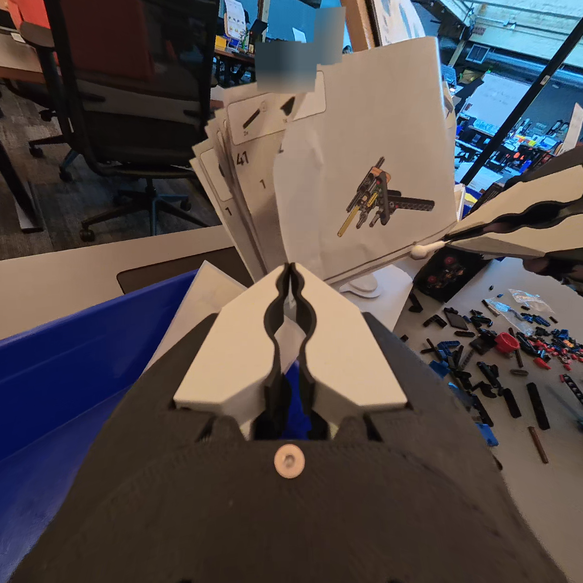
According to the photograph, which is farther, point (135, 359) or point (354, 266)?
point (135, 359)

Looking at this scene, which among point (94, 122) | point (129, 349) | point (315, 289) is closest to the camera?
point (315, 289)

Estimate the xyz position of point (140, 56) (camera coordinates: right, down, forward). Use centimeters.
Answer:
(-49.9, -77.4, 80.6)

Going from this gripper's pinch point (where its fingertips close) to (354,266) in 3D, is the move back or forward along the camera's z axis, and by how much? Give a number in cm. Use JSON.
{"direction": "forward", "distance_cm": 2.8}

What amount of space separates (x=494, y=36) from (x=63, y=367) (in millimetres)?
7893

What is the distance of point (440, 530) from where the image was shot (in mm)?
41

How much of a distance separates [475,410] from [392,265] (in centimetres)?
28.0

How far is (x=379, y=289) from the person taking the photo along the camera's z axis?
42.6cm

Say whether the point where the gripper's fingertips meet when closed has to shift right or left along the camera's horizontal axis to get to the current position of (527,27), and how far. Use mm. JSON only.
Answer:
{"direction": "right", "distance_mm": 4261}

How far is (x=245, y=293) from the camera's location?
0.348ft

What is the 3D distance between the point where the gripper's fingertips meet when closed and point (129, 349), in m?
0.16

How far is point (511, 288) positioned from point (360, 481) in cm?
73.7

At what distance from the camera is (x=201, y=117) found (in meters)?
1.05

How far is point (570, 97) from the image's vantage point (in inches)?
169.54

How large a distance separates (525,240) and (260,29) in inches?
242.69

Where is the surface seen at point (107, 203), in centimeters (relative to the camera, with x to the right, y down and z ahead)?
(-116.1, -55.7, 154.5)

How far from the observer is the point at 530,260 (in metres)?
0.21

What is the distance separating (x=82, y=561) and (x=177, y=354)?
45 mm

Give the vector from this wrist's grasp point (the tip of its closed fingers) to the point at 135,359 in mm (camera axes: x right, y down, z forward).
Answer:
(-137, 75, 63)

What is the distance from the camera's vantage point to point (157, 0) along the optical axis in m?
0.70

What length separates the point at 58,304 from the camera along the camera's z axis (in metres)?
0.27

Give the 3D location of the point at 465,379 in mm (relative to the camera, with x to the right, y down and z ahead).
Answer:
(238, 120, 335)

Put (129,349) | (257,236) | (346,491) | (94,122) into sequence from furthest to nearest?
(94,122) → (129,349) → (257,236) → (346,491)

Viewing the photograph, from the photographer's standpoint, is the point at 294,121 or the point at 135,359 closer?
the point at 294,121

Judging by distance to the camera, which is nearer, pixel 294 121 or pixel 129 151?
pixel 294 121

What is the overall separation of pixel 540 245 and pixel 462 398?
0.708 feet

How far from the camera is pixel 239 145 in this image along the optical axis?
143 mm
